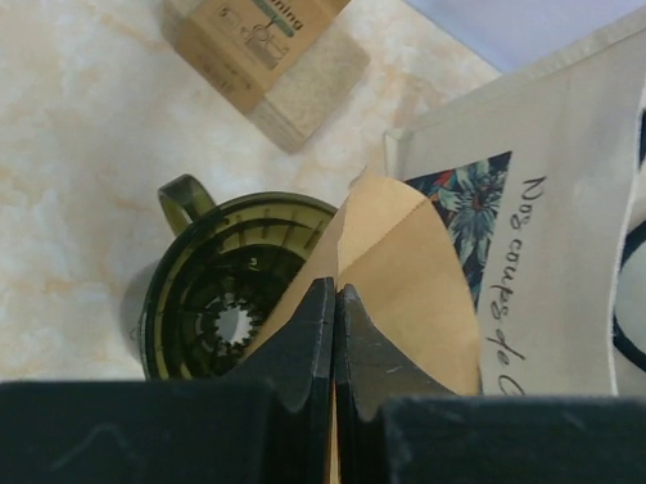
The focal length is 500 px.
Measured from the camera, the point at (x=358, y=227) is 16 cm away.
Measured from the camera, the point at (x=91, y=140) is 36 cm away.
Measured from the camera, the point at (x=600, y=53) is 27 cm away.
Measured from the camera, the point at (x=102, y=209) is 36 cm away.
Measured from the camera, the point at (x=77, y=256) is 35 cm away.
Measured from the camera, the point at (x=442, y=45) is 52 cm away.
